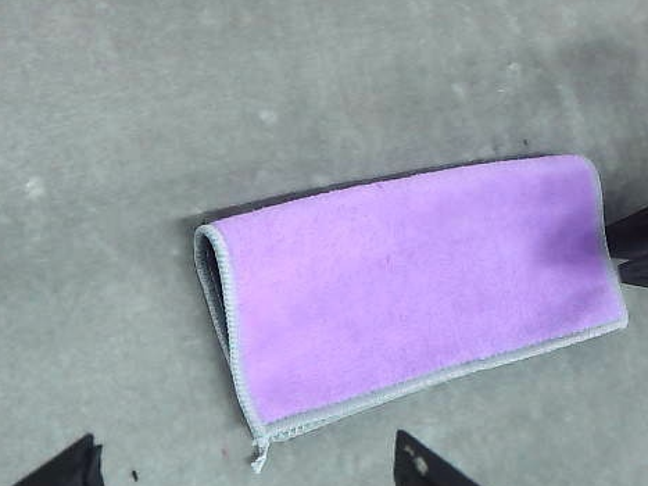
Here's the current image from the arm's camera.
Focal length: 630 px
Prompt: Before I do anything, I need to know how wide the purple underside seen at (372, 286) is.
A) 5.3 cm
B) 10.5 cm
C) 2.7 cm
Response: B

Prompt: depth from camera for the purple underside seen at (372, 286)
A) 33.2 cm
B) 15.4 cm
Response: A

